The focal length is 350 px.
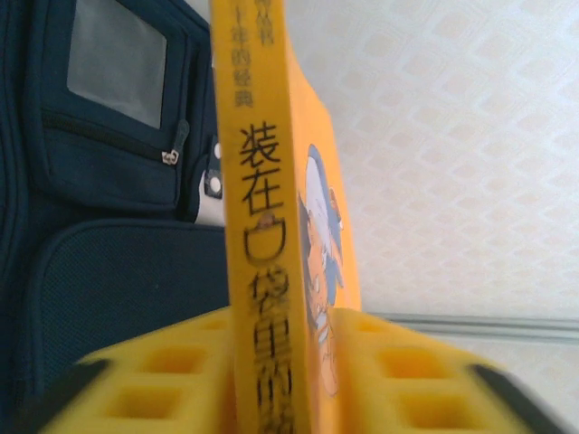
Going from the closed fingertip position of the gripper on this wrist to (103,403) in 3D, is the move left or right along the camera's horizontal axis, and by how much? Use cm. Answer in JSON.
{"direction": "left", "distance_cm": 2.9}

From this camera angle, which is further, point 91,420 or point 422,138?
point 422,138

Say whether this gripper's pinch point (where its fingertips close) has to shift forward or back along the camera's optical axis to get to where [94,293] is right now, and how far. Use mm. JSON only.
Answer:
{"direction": "forward", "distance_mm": 111}

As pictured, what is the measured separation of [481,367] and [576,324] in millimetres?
771

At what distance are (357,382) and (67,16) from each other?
0.263 meters

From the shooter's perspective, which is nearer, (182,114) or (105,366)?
(105,366)

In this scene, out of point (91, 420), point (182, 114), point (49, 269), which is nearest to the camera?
point (91, 420)

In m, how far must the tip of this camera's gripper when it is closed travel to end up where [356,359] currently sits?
0.032

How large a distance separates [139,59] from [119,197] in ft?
0.354

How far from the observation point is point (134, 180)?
0.243 meters

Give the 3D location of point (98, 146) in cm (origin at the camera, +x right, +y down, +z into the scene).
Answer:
(-12.1, -4.4, 22.3)

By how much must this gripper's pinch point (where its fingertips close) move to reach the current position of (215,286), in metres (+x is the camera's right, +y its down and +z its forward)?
(-0.063, 0.030, 0.208)

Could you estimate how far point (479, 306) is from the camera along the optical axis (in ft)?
2.248

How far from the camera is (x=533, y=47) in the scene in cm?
30.7

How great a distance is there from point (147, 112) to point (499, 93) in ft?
1.080

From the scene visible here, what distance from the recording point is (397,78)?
14.35 inches

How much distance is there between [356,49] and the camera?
35.5 cm

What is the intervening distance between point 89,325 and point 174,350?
0.164 metres

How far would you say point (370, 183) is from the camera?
1.614 feet

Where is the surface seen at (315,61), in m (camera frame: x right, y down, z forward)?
(0.030, -0.166, 0.375)

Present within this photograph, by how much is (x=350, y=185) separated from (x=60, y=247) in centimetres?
38.4

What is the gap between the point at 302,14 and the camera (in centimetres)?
34.1

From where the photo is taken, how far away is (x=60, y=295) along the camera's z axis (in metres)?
0.190

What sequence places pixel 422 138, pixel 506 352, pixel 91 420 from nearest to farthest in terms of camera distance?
pixel 91 420 → pixel 422 138 → pixel 506 352

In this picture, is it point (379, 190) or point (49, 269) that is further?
point (379, 190)

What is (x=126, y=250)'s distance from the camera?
229 mm

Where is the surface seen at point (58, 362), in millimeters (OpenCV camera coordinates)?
(-123, 78, 186)
